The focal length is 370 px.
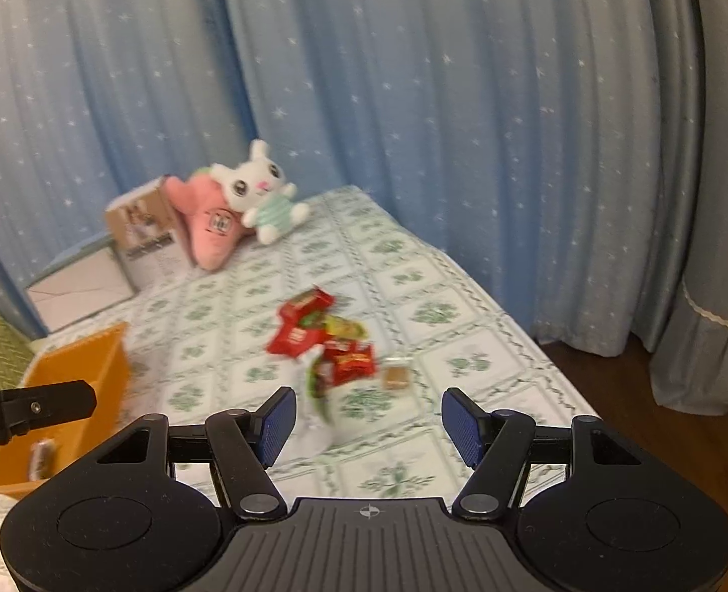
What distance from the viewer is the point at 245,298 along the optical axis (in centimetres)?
54.6

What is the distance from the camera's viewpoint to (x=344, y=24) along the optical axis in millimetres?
711

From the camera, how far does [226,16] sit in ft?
2.11

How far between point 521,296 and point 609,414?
512 mm

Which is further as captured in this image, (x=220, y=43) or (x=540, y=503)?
(x=220, y=43)

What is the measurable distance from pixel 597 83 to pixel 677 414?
107.4 cm

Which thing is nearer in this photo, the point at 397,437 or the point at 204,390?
the point at 397,437

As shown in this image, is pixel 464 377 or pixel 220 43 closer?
pixel 464 377

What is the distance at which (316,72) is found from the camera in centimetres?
74.0

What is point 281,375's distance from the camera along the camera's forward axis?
397mm

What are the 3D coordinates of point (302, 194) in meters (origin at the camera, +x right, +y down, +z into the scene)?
(-0.148, -0.245, 0.877)

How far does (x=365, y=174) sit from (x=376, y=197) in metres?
0.07

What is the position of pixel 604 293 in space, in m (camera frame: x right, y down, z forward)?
(0.787, -0.011, 1.052)

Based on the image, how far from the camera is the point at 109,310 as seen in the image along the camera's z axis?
65.3 centimetres

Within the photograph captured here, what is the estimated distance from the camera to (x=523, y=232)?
3.348 feet

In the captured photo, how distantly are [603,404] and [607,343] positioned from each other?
0.22 m

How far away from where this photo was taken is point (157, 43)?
26.57 inches

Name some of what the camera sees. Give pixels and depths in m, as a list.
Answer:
- small brown sweet (396, 376): 0.348 m
- wooden floor (621, 410): 0.999 m
